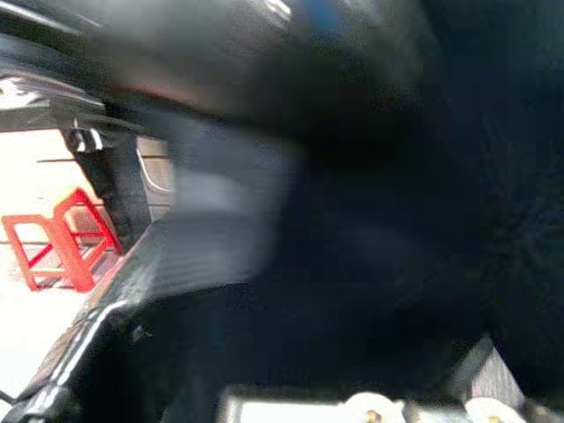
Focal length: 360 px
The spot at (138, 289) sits 6 centimetres from the camera.
